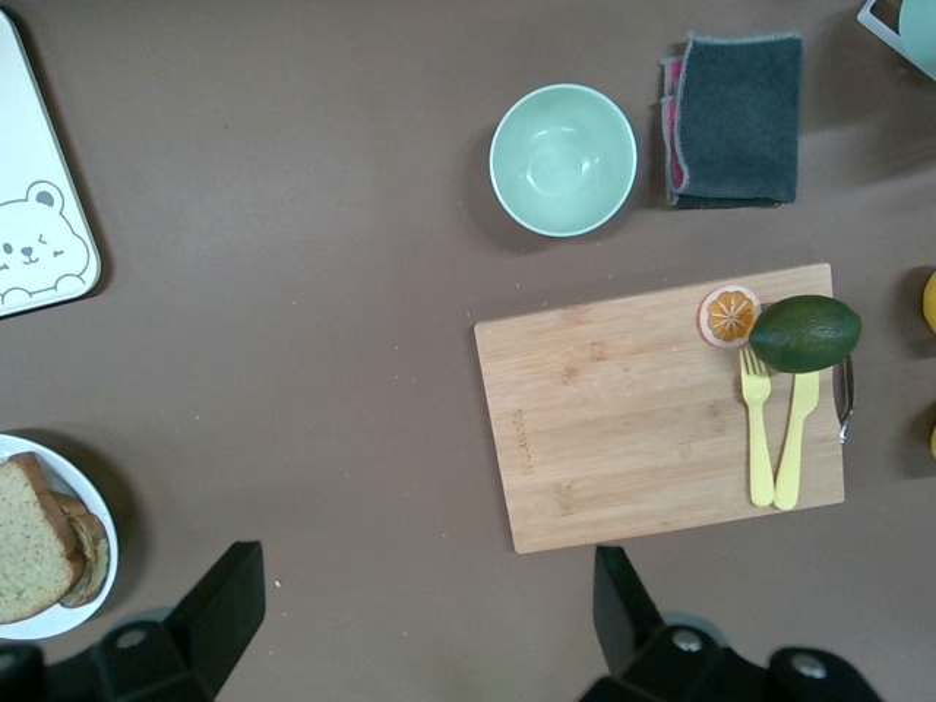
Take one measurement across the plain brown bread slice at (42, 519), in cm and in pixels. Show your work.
Physical span ≈ 13.1 cm
Edges: (42, 470), (42, 610)
Span in the image = 610 − 470 = 140 px
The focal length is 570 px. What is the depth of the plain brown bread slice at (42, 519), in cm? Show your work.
Depth = focal length × physical span ÷ span in the image = 570 × 13.1 ÷ 140 = 53.3 cm
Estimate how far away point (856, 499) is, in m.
0.563
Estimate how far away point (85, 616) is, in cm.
57.9
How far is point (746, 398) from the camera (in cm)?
52.7
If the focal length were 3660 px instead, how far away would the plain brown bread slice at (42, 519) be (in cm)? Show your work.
Depth = focal length × physical span ÷ span in the image = 3660 × 13.1 ÷ 140 = 342.5 cm
